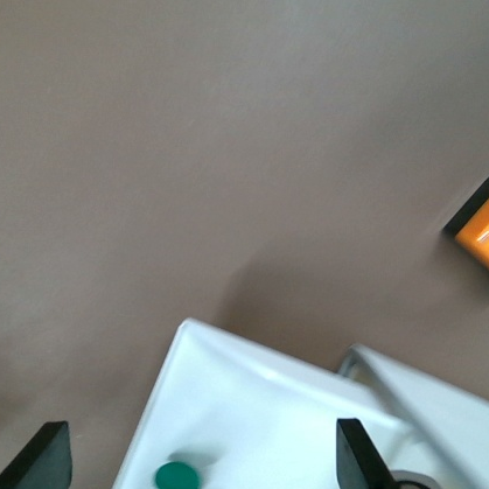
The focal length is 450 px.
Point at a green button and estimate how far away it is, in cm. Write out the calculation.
Position in the image: (176, 480)
Endpoints: (154, 481), (200, 481)
Apparent size = 200 - 154 = 46 px
True size ≈ 3.6 cm
Distance = focal length * true size / apparent size = 450 * 3.6 / 46 = 35.2 cm
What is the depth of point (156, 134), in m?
0.41
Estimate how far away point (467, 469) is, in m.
0.23
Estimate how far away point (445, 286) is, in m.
0.44
